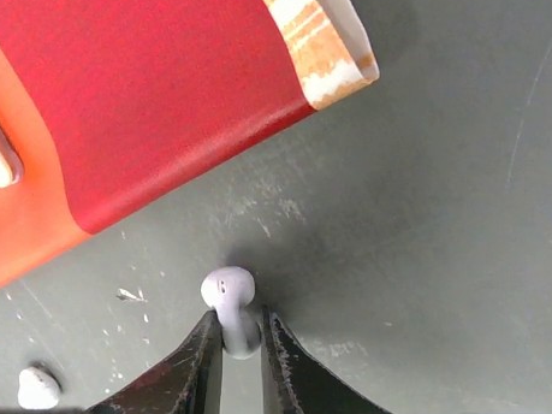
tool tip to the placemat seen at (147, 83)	7.4 cm
